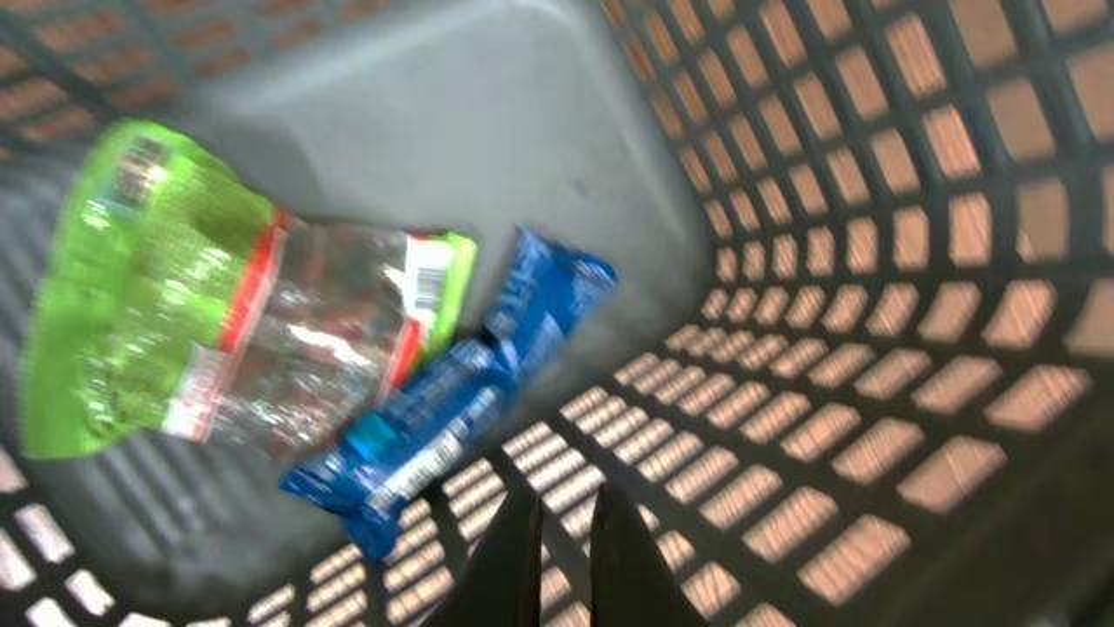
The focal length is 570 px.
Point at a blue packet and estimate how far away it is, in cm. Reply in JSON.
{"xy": [408, 441], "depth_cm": 25.6}
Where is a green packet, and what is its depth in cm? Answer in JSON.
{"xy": [237, 319], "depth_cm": 23.1}
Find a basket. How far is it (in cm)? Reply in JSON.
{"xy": [825, 162], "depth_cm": 25.2}
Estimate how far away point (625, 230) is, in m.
0.34
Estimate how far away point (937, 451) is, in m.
0.15
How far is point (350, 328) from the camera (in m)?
0.26
